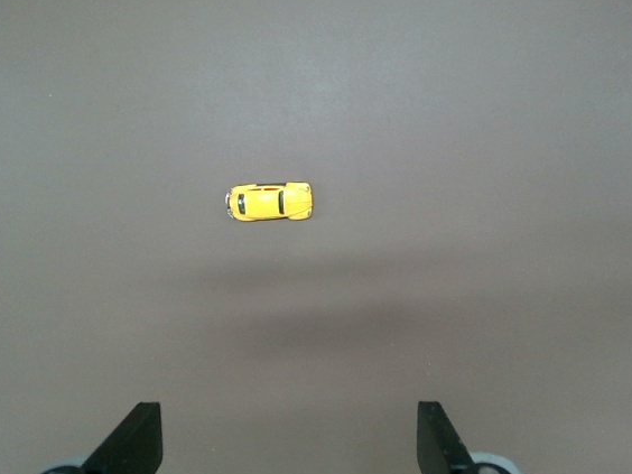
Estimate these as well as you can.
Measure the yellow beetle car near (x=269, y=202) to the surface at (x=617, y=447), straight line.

Around 24.7 inches.

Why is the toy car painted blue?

The toy car is actually yellow, not blue.

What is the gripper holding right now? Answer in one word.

Nothing

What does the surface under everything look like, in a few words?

Plain grey with darker shadowy bands

